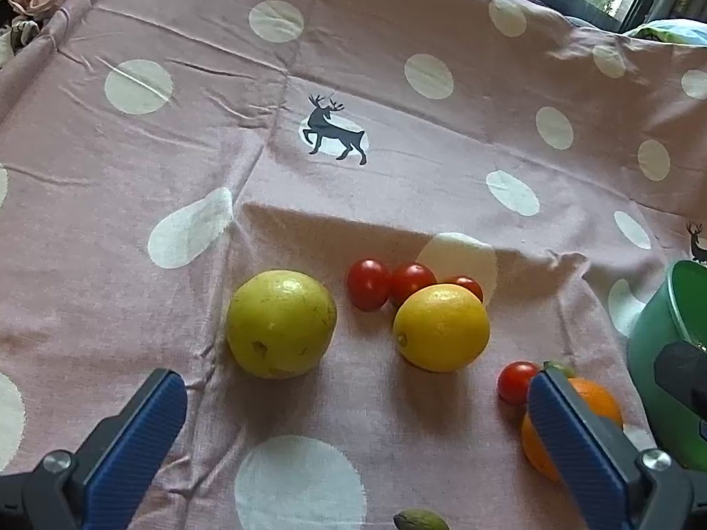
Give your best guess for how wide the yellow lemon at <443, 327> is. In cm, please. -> Close to 5.2 centimeters.
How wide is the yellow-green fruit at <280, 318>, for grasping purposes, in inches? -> Maybe 2.0 inches.
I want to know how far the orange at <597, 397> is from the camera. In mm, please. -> The camera is 193 millimeters from the orange at <597, 397>.
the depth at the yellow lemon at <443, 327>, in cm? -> About 21.4 centimeters from the camera.
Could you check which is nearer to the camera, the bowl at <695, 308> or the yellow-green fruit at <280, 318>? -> Pretty sure it's the yellow-green fruit.
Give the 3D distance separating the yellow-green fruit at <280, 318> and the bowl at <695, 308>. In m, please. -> Roughly 0.381 meters in a straight line.
